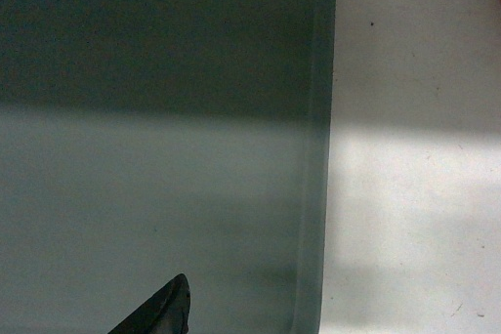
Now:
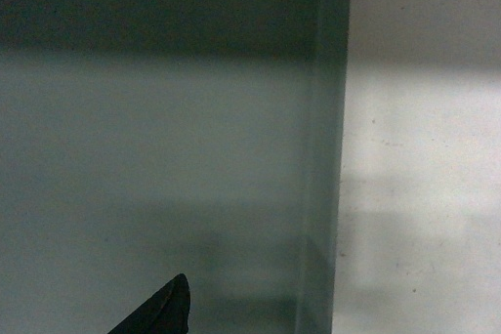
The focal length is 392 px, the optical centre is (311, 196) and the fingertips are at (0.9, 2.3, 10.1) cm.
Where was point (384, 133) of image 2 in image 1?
[360, 161]
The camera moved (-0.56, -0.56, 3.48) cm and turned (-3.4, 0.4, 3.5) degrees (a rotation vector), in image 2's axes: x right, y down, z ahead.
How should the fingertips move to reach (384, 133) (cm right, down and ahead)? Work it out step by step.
In image 1: (360, 161)
Lens distortion: small
Without the rotation = (360, 161) rotated by (3.4, -0.4, -3.5) degrees = (355, 135)
Disparity in x = 355 − 384 = -29 px
Pixels from centre = 355 − 311 = 44 px
Depth = (focal length × move right − pixels from centre × move ahead) / disparity = (392 × (-0.56) − 44 × 3.48) / (-29) = (-219.52 − 153.12) / (-29) = -372.64 / (-29) = 12.8 cm
Right of the camera = (x − centre x) × depth / focal length = (384 − 311) × 12.8 / 392 = 2.4 cm
Down from the camera = (y − centre y) × depth / focal length = (133 − 196) × 12.8 / 392 = -2.1 cm
Offset = (right, down, depth) − fingertips = (2.4, -2.1, 12.8) − (0.9, 2.3, 10.1) = (1.5, -4.4, 2.7) cm
Between the fingers? no
